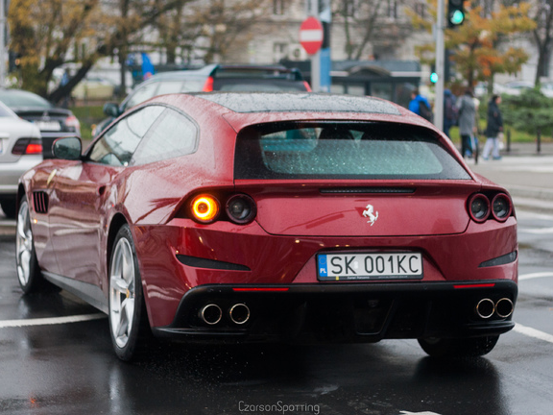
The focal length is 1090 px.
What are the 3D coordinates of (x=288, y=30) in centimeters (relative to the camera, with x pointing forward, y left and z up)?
(6969, -77, 1131)

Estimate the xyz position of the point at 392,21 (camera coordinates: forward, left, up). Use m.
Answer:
(65.92, -6.99, 11.22)

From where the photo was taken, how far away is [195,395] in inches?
197

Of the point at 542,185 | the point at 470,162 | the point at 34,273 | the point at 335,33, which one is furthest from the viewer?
the point at 335,33

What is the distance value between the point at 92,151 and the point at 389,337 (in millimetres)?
2659

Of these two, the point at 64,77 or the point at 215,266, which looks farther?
the point at 64,77

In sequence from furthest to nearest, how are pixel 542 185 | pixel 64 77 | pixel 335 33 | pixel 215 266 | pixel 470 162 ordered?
pixel 335 33 → pixel 64 77 → pixel 470 162 → pixel 542 185 → pixel 215 266

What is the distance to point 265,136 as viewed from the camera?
532cm

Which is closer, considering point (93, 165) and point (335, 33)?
point (93, 165)

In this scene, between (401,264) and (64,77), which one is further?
(64,77)

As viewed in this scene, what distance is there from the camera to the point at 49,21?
3302cm

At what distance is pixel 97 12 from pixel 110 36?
3.16ft

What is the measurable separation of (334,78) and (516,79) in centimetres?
4571

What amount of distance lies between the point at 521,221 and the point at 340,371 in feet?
29.5

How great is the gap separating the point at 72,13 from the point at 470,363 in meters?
28.1

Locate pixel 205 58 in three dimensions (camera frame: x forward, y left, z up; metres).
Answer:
(40.54, 2.62, 5.54)

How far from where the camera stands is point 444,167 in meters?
5.37

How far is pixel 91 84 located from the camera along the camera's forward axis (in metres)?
57.2

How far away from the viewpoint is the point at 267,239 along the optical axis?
4.92m

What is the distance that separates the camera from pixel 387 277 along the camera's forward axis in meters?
4.99

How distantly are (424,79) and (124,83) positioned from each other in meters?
13.5

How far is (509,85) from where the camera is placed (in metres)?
63.7

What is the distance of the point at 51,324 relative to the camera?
267 inches
